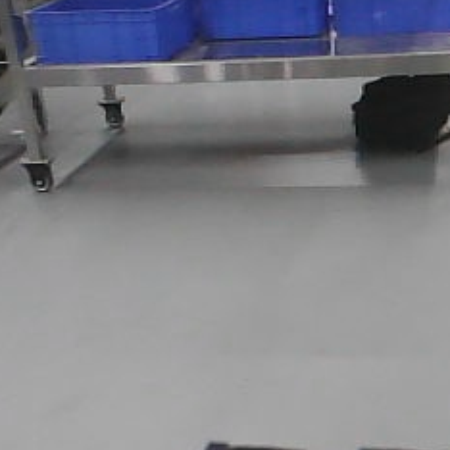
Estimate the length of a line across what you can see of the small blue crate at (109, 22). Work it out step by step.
True size ≈ 48.7 cm
Opposite edges: (32, 26), (193, 18)
Apparent size = √((193 − 32)² + (26 − 18)²) = 161 px
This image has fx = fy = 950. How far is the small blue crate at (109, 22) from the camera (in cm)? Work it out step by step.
Distance = focal length × true size / apparent size = 950 × 48.7 / 161 = 287.4 cm
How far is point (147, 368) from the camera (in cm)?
193.8
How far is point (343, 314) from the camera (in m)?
2.100
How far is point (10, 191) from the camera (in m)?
2.929
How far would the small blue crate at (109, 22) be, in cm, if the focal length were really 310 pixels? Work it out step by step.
Distance = focal length × true size / apparent size = 310 × 48.7 / 161 = 93.8 cm
